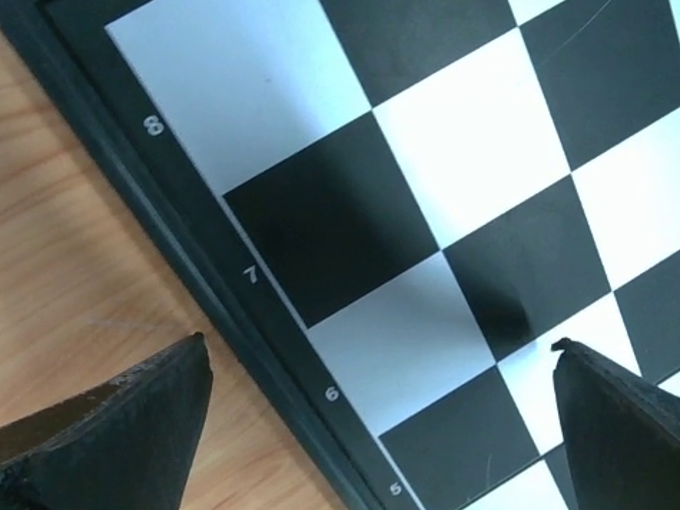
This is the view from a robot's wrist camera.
### Is the point at (130, 275) farther from the camera than the point at (663, 421)?
yes

### How far back from the lens is the point at (277, 504)? Tell me briefly.
The z-distance from the camera to the point at (277, 504) is 7.0 in.

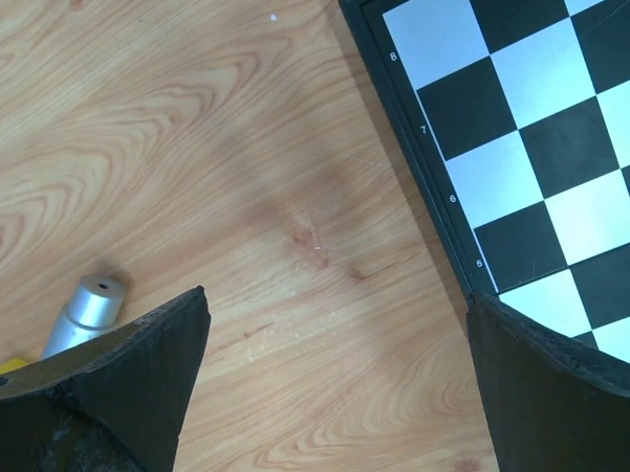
### Is the point at (278, 275) farther from the camera than the point at (571, 29)?
yes

### How far back from the lens is the point at (31, 35)? Tell me briefly.
The z-distance from the camera to the point at (31, 35) is 9.8 in.

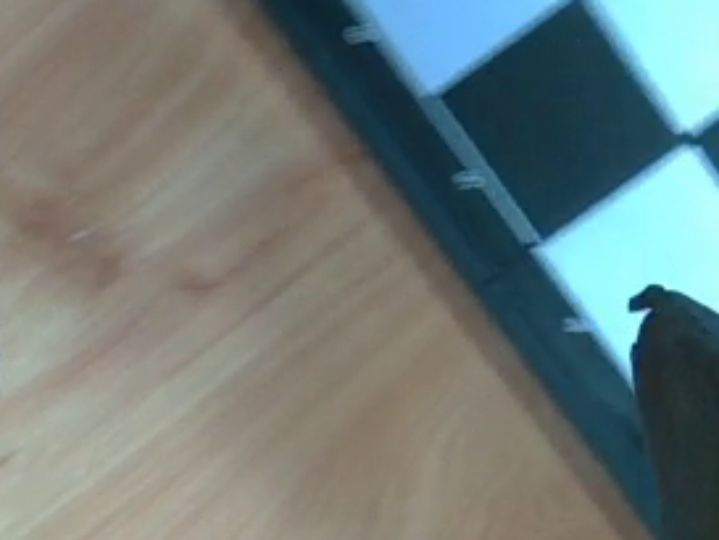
### Is the point at (451, 177) farther from the camera than the point at (267, 480)?
no

### How far back from the lens is the point at (641, 148)? Tell me briefly.
The z-distance from the camera to the point at (641, 148) is 8.7 in.

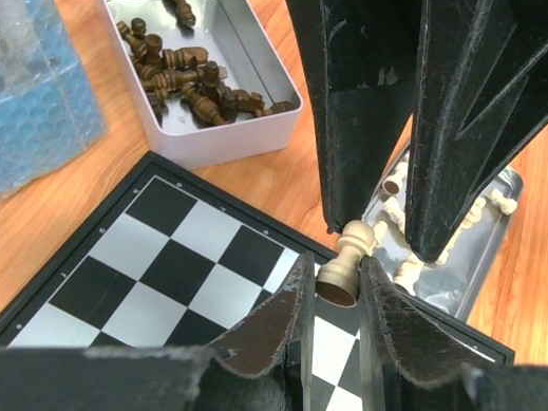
### Is the point at (170, 56) farther from the camera than the point at (320, 42)?
yes

### How far back from the lens is the point at (194, 202)? Tell me briefly.
The z-distance from the camera to the point at (194, 202) is 13.3 in.

